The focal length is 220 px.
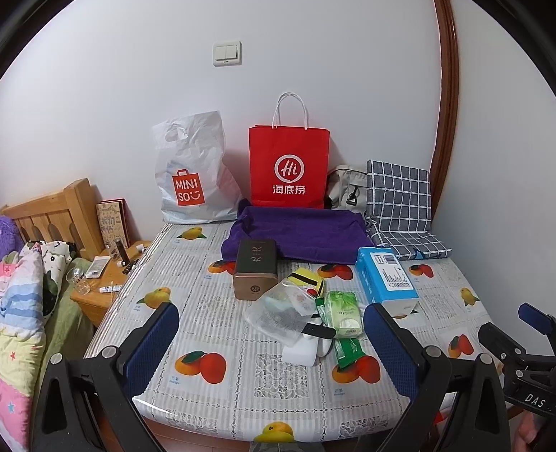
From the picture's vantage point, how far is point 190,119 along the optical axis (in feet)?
1.518

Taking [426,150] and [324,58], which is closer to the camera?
[324,58]

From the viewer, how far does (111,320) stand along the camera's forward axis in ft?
1.040

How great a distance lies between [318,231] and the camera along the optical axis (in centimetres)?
62.6

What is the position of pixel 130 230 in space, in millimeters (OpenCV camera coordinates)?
(-667, 10, 844)

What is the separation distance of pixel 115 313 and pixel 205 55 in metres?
0.760

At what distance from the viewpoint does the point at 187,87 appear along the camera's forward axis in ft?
1.909

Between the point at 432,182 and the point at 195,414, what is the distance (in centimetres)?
101.8

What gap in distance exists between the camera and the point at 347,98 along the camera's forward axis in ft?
2.037

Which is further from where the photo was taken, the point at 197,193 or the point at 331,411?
the point at 197,193

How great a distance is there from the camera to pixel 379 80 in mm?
580

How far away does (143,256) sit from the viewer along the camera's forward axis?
1.641 ft

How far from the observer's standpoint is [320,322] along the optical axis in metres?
0.329

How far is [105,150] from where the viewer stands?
65.5 centimetres

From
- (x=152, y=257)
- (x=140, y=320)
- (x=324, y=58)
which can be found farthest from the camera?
(x=324, y=58)

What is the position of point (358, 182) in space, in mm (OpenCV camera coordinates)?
(249, -138, 648)

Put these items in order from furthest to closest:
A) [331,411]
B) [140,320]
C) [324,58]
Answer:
[324,58] > [140,320] > [331,411]

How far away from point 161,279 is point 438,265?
28.48 inches

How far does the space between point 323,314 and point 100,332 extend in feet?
1.396

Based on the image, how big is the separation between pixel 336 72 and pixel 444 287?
0.707 meters

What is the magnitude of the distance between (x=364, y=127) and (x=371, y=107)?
8.1 centimetres

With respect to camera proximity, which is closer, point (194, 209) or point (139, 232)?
point (194, 209)

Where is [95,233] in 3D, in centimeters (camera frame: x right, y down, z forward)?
(-80.9, 1.5, 73.6)
